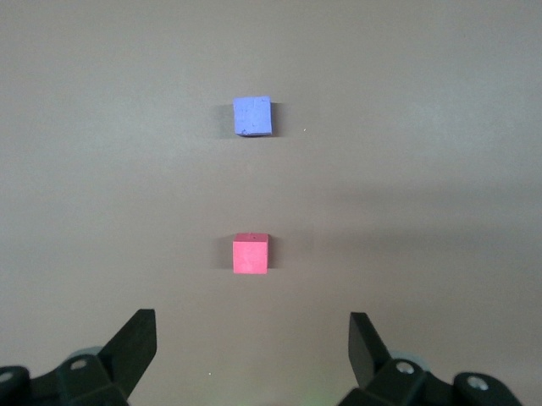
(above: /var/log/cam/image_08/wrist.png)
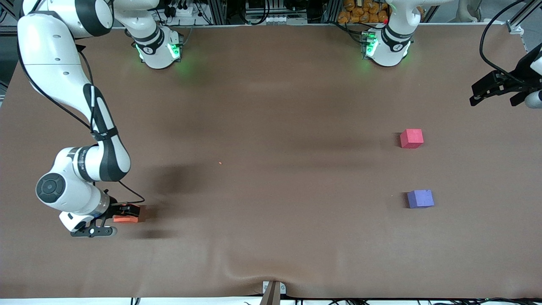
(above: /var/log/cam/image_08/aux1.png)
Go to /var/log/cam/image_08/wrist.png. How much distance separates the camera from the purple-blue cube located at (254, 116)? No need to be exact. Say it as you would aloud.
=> Fifty-four centimetres
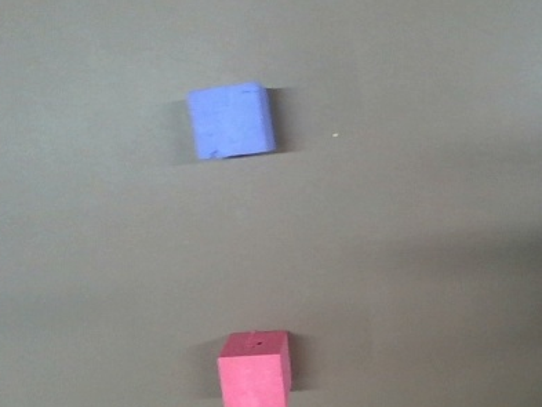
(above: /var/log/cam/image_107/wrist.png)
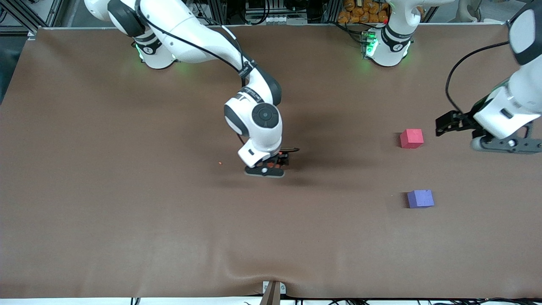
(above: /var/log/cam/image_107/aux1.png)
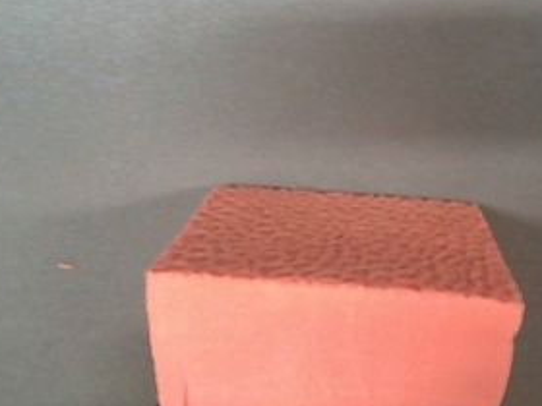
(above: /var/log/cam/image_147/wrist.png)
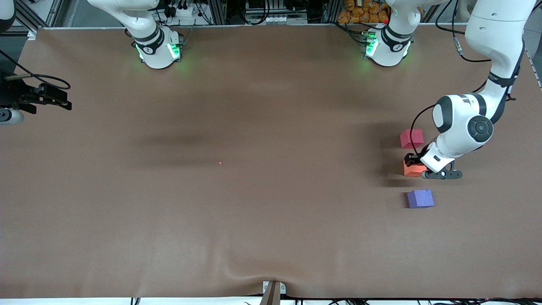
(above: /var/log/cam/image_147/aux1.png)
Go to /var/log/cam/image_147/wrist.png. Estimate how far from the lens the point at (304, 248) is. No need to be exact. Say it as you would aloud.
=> Thirteen centimetres
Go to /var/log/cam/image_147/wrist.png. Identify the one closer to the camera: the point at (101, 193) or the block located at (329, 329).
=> The block located at (329, 329)
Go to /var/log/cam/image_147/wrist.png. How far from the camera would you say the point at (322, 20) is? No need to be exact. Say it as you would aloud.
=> Sixteen centimetres
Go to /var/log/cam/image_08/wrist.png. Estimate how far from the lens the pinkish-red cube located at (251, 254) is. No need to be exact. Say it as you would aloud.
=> Fifty-eight centimetres
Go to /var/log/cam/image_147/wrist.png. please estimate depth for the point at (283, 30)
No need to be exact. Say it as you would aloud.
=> Sixteen centimetres
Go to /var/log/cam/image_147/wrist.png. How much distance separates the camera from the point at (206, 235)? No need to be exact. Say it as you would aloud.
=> Thirteen centimetres
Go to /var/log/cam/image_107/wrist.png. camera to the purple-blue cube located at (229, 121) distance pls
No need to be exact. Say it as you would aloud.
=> Forty-seven centimetres
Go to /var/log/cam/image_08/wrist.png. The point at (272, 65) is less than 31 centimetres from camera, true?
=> No
